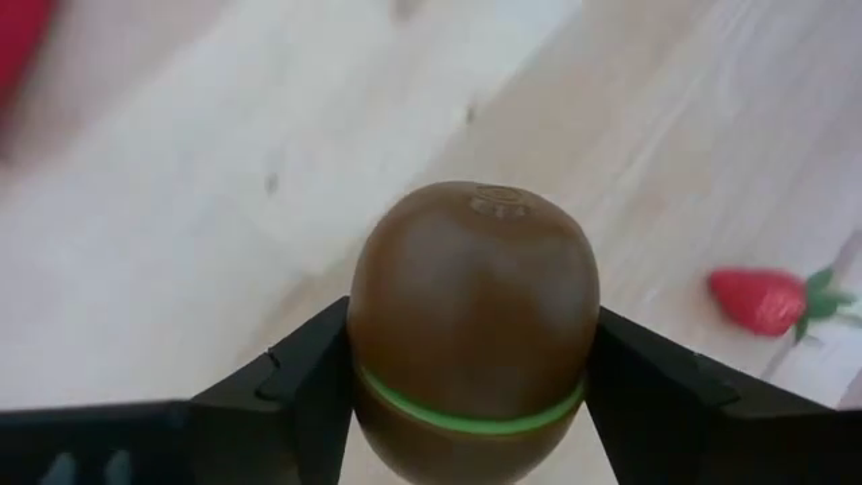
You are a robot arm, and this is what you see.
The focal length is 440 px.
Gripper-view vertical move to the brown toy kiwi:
Up.
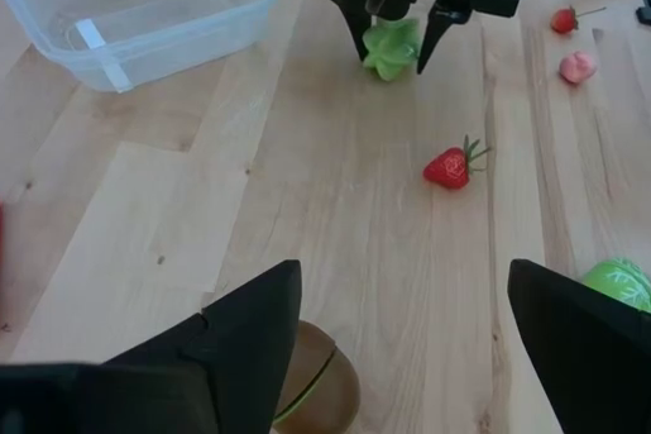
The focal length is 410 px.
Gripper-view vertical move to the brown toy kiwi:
Down.
